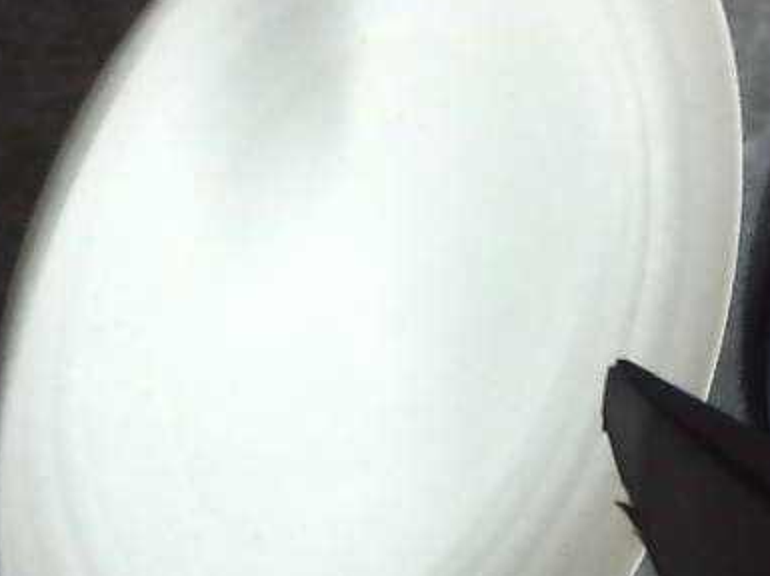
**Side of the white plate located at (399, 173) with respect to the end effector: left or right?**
Right

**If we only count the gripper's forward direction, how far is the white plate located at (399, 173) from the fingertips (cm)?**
7 cm

